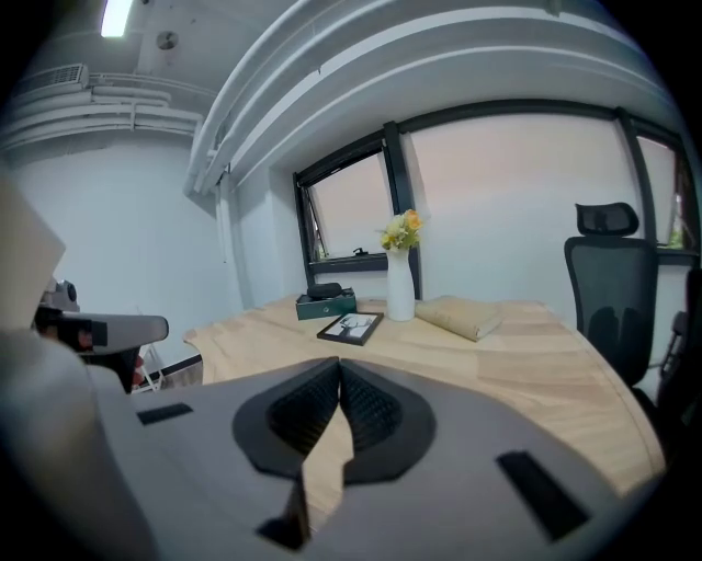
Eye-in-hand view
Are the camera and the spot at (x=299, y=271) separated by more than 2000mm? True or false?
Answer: false
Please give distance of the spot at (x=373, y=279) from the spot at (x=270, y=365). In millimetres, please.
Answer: 934mm
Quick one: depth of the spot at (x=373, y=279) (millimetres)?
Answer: 1186mm
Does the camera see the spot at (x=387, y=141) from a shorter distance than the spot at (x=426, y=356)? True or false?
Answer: false
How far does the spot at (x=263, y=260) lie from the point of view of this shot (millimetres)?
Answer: 1380mm
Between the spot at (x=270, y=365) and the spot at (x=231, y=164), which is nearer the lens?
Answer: the spot at (x=270, y=365)
